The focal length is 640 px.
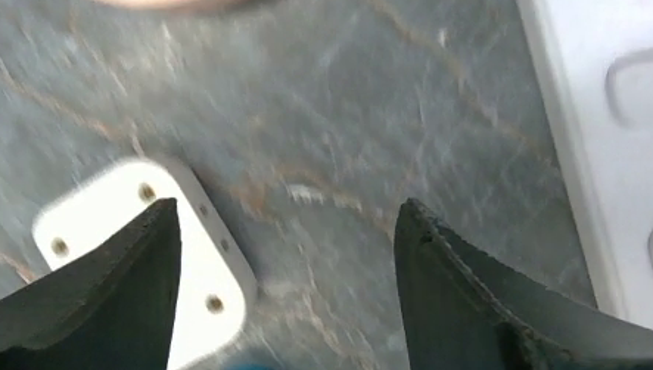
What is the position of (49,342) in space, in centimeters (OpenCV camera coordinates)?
(-3.1, 1.7, 7.0)

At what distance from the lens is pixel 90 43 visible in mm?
203

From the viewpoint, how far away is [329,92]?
0.642 feet

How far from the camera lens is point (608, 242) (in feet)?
0.538

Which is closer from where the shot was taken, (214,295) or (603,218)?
(603,218)

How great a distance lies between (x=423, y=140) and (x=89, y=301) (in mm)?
128

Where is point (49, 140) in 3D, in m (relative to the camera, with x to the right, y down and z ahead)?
(-0.095, -0.015, 0.212)

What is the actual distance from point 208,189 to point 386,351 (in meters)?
0.077

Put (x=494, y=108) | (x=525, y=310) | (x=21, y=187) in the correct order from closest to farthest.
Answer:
(x=525, y=310) < (x=494, y=108) < (x=21, y=187)

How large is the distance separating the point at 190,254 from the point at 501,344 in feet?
0.438

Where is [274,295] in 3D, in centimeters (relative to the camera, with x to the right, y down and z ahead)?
(-1.7, 3.6, 21.1)

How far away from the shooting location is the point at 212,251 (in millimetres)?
194

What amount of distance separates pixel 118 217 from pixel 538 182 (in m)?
0.128

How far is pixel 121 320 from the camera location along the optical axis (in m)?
0.097

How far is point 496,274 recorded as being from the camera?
0.100 m

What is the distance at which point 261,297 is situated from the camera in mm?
212

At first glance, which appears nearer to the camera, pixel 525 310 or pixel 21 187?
pixel 525 310

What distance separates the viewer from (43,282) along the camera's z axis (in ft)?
0.311

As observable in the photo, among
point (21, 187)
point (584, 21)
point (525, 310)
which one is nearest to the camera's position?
point (525, 310)

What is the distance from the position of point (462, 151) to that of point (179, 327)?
10.3cm

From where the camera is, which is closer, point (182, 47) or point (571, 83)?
point (571, 83)

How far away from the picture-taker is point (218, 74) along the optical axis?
199 millimetres

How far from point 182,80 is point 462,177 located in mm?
93
